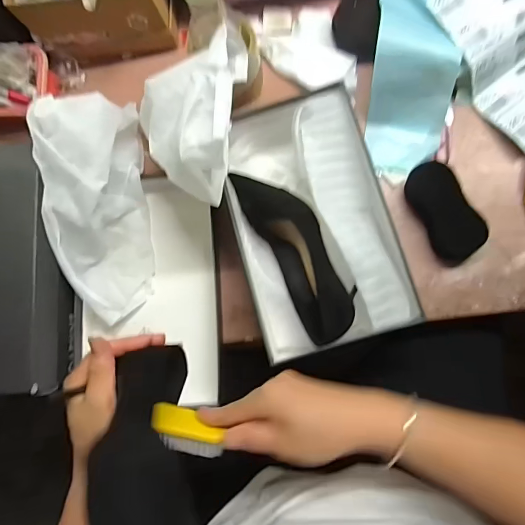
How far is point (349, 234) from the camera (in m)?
0.449
